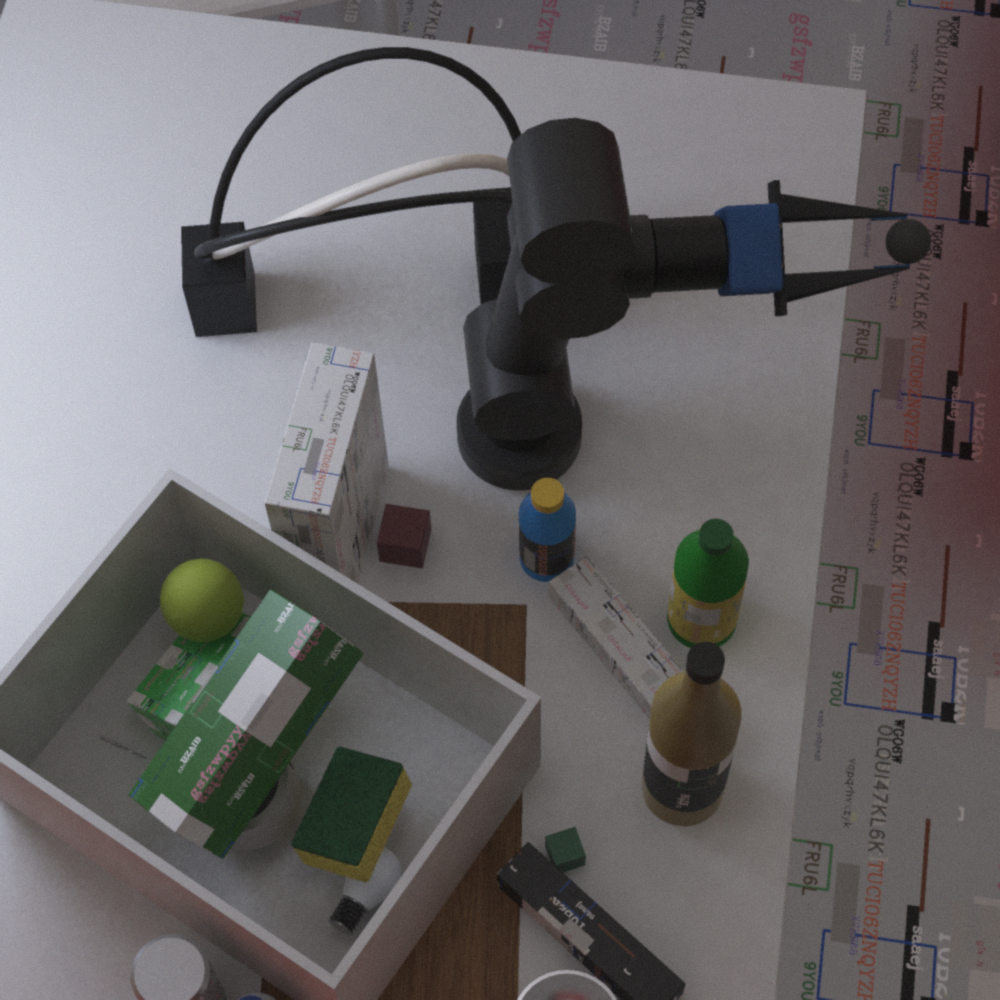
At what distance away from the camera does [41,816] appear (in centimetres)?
191.3

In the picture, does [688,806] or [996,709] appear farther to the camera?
[996,709]

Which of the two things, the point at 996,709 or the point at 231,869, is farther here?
the point at 996,709

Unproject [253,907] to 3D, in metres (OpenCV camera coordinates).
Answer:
(-0.220, 0.364, 1.917)

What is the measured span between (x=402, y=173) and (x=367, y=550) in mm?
373

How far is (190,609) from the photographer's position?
1902mm

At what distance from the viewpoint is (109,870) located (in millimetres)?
1927

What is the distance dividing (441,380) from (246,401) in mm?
197

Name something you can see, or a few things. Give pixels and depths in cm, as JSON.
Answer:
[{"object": "bottle", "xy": [546, 531], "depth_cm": 197.1}, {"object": "box", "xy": [586, 929], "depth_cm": 186.9}]

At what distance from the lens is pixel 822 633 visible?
2.833m

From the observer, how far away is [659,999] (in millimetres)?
1840

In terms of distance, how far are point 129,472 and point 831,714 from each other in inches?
42.43

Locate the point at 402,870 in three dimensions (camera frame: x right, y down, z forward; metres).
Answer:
(-0.088, 0.333, 1.930)

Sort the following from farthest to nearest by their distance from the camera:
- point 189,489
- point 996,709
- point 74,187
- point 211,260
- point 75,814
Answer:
point 996,709 > point 74,187 > point 211,260 > point 189,489 > point 75,814

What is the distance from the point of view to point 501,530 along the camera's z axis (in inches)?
82.15

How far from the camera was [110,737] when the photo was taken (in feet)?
6.535

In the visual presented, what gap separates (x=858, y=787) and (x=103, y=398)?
3.717 ft

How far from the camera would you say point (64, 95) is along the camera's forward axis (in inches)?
91.87
